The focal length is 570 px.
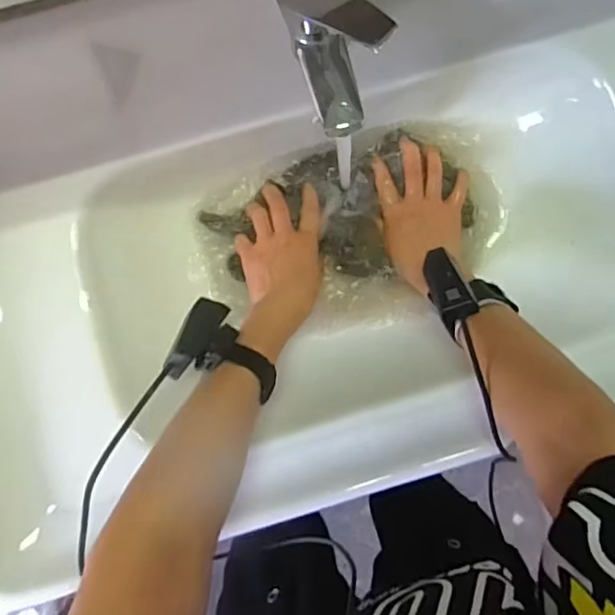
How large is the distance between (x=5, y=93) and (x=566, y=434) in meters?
0.549

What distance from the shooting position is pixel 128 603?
0.341 m

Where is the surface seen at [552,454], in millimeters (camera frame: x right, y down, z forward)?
(168, 98, 395)

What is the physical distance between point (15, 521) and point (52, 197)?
11.62 inches

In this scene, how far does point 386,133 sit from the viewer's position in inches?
24.54

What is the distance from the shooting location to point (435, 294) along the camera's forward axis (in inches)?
19.61

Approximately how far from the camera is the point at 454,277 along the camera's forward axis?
0.490 metres

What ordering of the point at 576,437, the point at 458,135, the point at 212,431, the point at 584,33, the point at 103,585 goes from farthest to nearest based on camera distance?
the point at 458,135 > the point at 584,33 > the point at 212,431 > the point at 576,437 > the point at 103,585

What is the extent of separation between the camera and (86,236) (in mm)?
560

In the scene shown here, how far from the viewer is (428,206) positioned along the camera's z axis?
61.1 centimetres

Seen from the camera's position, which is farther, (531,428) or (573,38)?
(573,38)

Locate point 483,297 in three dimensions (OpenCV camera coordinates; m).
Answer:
(0.162, -0.011, 0.512)

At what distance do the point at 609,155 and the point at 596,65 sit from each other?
0.095m

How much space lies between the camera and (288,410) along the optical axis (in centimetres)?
61.8

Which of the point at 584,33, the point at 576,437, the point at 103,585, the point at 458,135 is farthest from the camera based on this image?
the point at 458,135

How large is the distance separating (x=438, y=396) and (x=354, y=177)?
0.253 metres

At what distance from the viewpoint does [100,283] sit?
0.574 metres

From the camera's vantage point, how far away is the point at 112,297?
58.3 cm

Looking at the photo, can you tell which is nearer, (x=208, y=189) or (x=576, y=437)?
(x=576, y=437)

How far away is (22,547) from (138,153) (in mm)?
369

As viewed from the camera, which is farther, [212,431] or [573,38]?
[573,38]

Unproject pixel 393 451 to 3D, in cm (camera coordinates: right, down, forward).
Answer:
(8.3, 13.2, 55.3)

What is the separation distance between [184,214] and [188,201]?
0.014 m
